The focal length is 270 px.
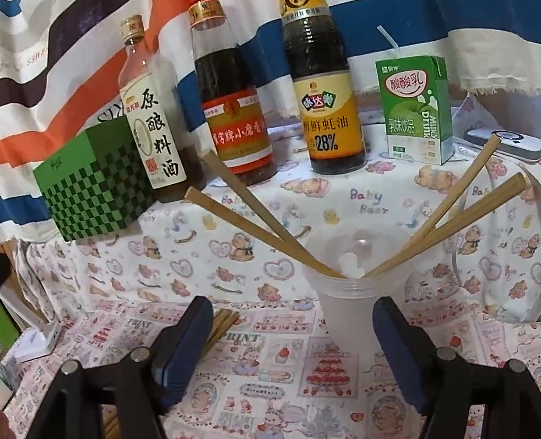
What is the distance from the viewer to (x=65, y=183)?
28.5cm

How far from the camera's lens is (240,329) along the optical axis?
30.2 centimetres

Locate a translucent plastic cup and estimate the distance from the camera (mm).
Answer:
(357, 284), 184 mm

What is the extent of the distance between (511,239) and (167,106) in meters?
0.44

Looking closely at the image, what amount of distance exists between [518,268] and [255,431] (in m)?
0.36

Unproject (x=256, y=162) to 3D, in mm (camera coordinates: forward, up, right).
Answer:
(287, 62, -16)

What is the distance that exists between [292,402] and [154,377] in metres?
0.18

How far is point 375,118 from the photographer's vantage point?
317 mm

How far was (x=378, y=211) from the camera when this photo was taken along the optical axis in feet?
0.80

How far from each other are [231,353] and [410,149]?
291mm

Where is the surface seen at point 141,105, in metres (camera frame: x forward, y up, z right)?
(0.272, 0.135, -0.155)

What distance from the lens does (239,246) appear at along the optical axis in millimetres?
304

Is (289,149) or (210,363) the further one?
(289,149)

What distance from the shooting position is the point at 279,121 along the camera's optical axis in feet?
1.18

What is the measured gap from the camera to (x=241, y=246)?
303 millimetres

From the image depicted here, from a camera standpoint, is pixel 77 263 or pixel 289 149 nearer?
pixel 289 149

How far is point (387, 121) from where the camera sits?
0.817ft

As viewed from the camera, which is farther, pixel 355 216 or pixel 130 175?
pixel 130 175
